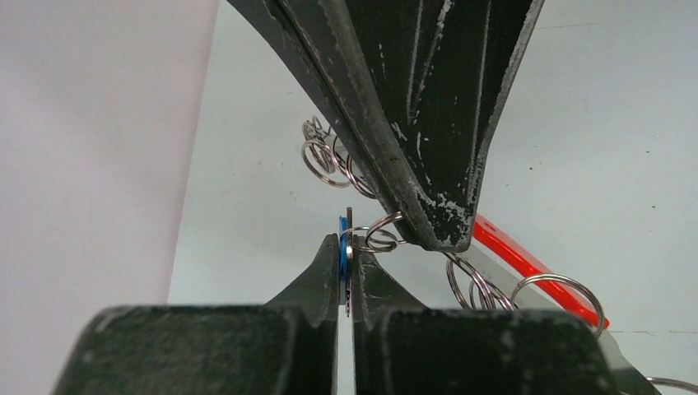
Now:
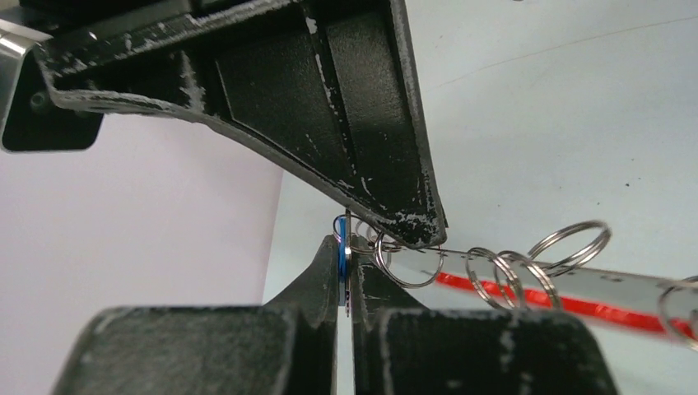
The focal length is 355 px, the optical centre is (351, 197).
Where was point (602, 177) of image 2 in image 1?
[511, 160]
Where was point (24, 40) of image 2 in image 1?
out of view
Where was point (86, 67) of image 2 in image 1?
moved
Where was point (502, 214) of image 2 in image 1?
hidden
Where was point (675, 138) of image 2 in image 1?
[568, 128]
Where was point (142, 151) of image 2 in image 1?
[5, 114]
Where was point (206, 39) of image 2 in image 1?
moved
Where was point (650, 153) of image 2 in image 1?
[549, 140]
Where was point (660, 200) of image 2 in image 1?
[556, 182]
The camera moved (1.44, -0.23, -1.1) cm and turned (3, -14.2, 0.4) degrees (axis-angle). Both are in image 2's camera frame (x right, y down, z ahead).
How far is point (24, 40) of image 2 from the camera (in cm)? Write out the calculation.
In image 1: out of view, so can't triangulate
Depth by eye ≈ 11.3 cm
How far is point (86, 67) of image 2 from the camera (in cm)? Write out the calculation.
In image 1: it moved, so can't triangulate
Depth by eye ≈ 9.3 cm
